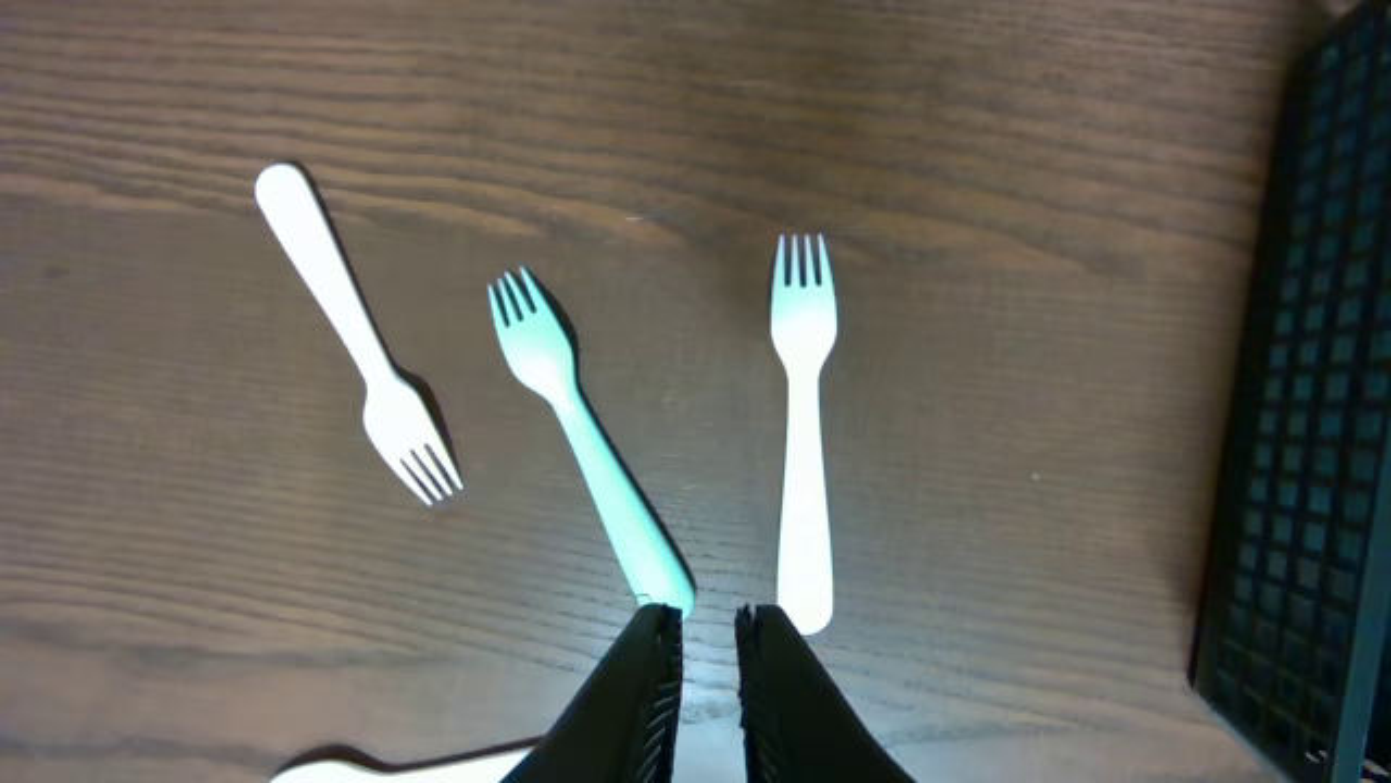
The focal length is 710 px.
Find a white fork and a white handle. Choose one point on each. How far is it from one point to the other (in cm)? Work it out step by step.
White fork: pixel (398, 423), depth: about 29.1 cm
White handle: pixel (296, 218), depth: about 29.9 cm
Difference in the image plane: about 9.9 cm
Depth difference = 29.9 - 29.1 = 0.8 cm
Total distance = sqrt(difference in the image plane^2 + depth difference^2) = sqrt(9.9^2 + 0.8^2) = 9.9 cm
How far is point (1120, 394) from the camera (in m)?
0.281
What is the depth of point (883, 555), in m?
0.286
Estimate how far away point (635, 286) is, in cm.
29.3
